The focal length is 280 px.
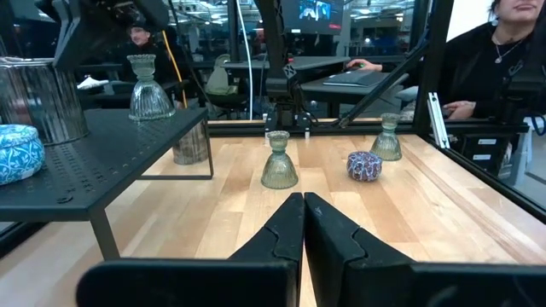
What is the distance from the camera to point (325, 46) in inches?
95.88

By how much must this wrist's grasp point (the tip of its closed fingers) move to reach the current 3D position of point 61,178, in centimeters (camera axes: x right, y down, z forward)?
(-19.6, 0.1, 12.9)

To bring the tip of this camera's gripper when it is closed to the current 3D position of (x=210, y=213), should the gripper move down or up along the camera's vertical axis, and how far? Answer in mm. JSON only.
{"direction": "down", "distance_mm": 71}

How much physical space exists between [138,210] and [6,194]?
0.796 ft

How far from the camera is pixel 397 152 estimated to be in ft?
1.973

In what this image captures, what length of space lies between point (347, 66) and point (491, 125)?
2.963ft

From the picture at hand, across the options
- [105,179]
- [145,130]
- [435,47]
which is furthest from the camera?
[435,47]

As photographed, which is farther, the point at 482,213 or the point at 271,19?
the point at 271,19

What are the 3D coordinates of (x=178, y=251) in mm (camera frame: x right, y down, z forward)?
(-124, 123, 352)

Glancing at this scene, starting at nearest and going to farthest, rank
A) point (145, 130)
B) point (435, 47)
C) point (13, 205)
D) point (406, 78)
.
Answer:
1. point (13, 205)
2. point (145, 130)
3. point (435, 47)
4. point (406, 78)

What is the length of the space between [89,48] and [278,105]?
0.477 metres

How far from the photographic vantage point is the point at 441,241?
35.9 cm

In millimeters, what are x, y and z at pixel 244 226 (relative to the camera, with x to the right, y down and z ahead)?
(-45, 102, 400)

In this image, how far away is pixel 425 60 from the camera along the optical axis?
68.1cm

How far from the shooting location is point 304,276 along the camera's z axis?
0.310m

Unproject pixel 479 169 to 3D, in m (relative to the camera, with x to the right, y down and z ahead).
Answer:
(0.403, 0.026, 0.539)

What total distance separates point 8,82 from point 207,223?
28.3 centimetres

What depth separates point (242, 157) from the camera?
63.6cm

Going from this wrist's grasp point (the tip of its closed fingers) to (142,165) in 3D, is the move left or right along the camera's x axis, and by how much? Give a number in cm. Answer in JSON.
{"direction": "left", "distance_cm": 14.0}

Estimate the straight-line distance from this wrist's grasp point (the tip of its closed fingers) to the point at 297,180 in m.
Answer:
0.412

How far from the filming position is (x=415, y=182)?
1.674 ft

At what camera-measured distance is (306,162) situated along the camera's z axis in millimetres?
599

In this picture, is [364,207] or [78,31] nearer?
[78,31]

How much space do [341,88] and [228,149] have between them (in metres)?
0.617

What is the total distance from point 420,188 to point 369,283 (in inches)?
19.78

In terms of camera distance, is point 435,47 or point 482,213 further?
point 435,47

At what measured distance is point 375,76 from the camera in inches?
50.07
